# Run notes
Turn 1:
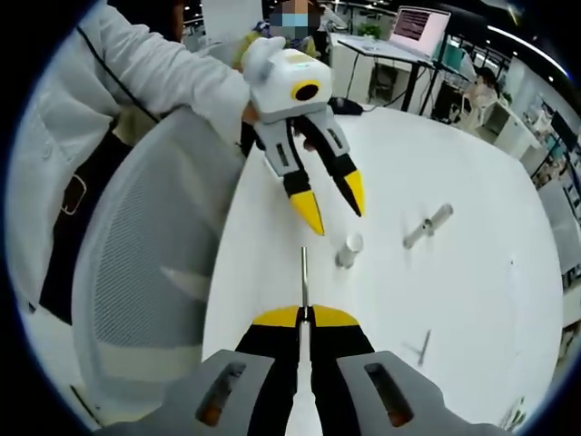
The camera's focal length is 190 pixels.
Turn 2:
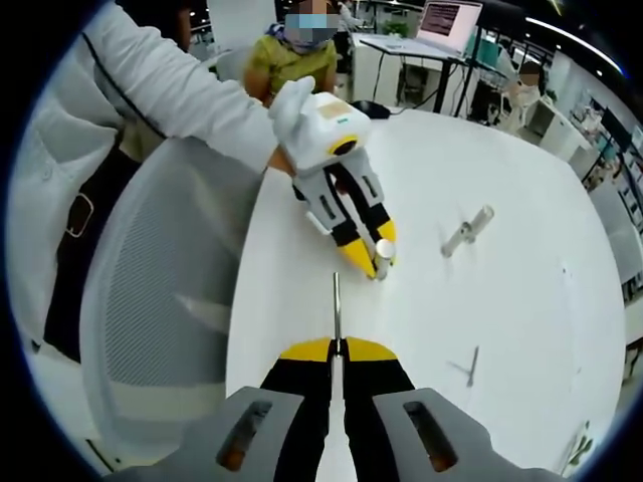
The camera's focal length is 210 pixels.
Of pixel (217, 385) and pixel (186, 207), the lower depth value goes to pixel (217, 385).
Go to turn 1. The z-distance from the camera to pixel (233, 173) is 33.2 cm.
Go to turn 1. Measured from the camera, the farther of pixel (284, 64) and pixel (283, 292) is pixel (283, 292).
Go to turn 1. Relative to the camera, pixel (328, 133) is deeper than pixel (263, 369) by 14.2 cm.
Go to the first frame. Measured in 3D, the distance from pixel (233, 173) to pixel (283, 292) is 22.8 cm.
